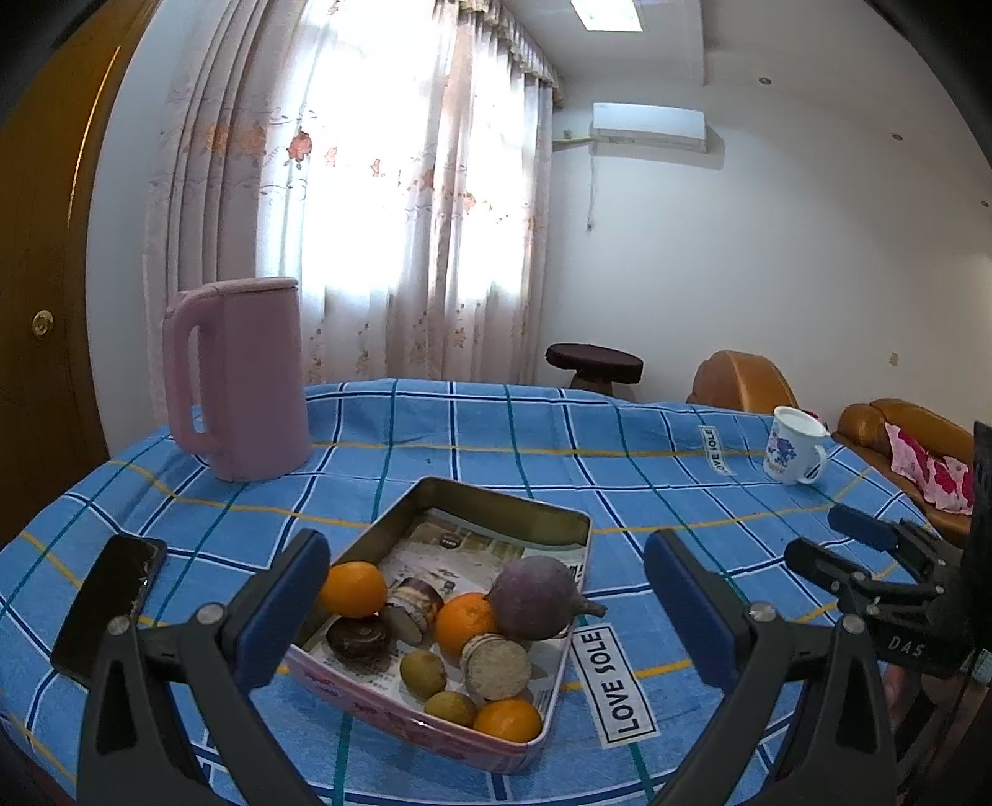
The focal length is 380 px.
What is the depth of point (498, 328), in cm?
220.7
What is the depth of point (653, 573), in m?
0.090
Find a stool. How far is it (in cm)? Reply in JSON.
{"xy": [593, 360], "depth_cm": 209.0}
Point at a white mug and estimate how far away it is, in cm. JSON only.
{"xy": [794, 447], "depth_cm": 41.6}
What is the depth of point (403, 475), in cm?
40.9
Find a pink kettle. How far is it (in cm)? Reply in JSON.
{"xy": [242, 379], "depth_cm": 32.5}
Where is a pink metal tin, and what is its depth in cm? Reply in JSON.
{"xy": [515, 504], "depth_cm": 30.6}
